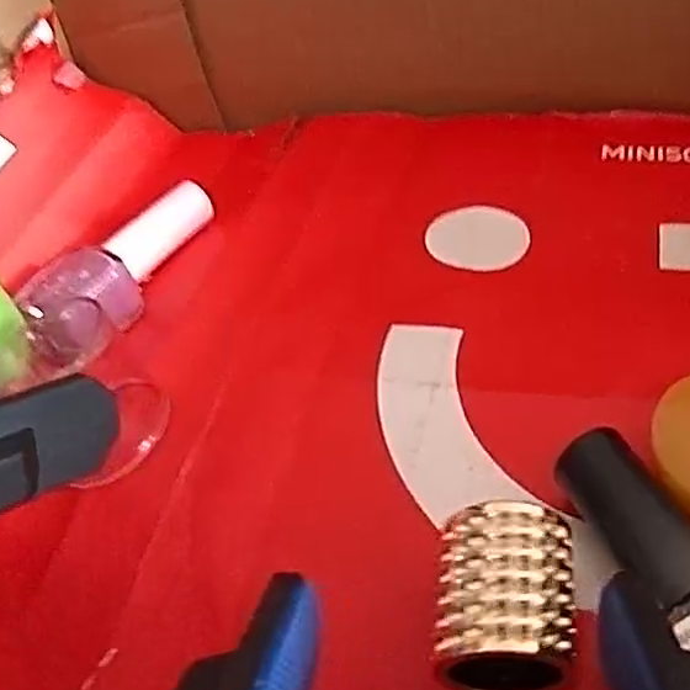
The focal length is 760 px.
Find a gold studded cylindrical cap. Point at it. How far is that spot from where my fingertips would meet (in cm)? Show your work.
Where the fingertips would meet: at (462, 608), depth ≈ 12.9 cm
Gold studded cylindrical cap: at (504, 636), depth ≈ 12.1 cm
Forward = object depth - fingertip depth = 12.1 - 12.9 = -0.8 cm
Right of the fingertips ≈ 0.7 cm
Down from the fingertips ≈ 0.3 cm
Total distance = √(forward² + right² + down²) = √((-0.8)² + 0.7² + 0.3²) = 1.1 cm
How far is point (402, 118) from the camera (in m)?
0.282
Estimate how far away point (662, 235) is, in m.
0.221
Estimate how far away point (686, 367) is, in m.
0.185
